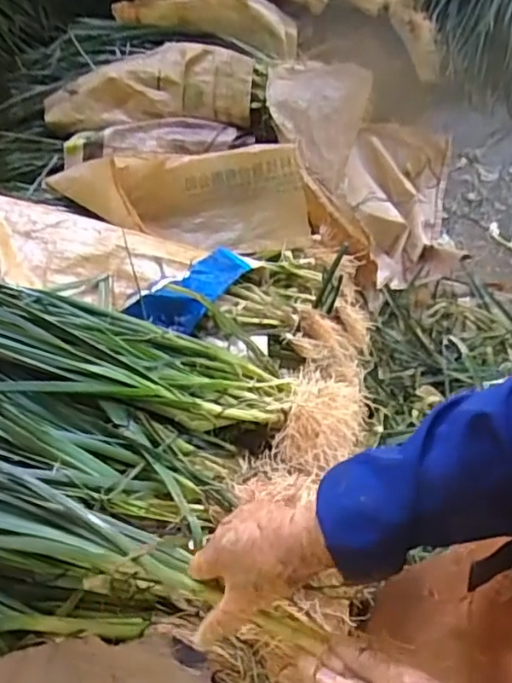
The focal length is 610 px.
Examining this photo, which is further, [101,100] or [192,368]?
[101,100]

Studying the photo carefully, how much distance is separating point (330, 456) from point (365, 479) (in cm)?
32.8

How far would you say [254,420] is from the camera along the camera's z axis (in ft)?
2.467

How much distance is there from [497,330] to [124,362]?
1111mm

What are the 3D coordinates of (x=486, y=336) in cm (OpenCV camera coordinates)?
(56.9, -0.8, 154.3)

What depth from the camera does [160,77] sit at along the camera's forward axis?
4.269ft

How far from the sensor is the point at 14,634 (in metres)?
0.607

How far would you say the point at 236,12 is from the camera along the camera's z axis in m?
1.424

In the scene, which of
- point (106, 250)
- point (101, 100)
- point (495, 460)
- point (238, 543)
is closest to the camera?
point (495, 460)

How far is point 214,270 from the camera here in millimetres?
899

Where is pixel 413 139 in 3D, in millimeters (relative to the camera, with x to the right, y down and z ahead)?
(442, -563, 1802)

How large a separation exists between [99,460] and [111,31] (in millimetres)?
1085

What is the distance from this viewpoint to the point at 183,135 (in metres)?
1.286

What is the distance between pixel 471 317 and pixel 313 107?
0.644 meters

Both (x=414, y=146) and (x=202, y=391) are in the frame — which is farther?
(x=414, y=146)

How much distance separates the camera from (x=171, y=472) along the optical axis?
693mm

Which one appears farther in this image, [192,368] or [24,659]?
[192,368]

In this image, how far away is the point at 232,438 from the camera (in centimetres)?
77.6

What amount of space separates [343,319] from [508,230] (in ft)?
3.134

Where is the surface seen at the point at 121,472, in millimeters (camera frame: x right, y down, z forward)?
(-159, 156, 700)

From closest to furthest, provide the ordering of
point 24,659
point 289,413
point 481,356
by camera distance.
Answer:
point 24,659
point 289,413
point 481,356

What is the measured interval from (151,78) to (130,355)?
774 mm

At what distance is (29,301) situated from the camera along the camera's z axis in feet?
2.581
